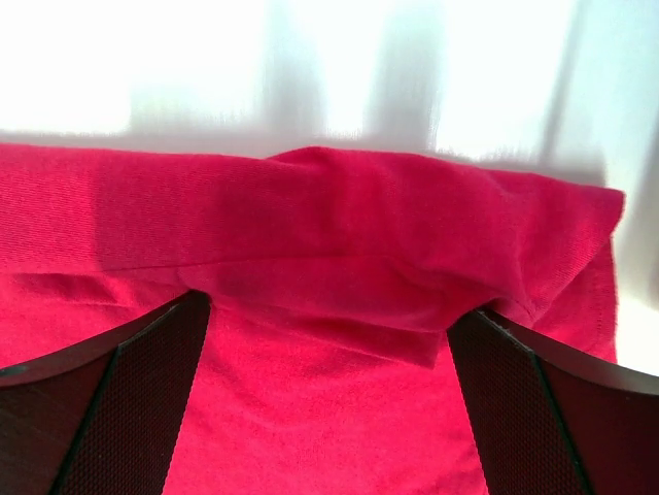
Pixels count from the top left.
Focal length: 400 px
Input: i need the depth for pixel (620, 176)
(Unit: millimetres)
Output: Depth: 145 millimetres.
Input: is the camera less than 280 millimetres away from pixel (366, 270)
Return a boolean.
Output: true
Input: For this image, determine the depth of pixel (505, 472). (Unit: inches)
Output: 3.8 inches.
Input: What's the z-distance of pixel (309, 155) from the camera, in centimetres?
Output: 12.4 centimetres, roughly.
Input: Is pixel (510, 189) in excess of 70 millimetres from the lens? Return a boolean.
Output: true
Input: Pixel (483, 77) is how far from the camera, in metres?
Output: Somewhere near 0.130 metres.
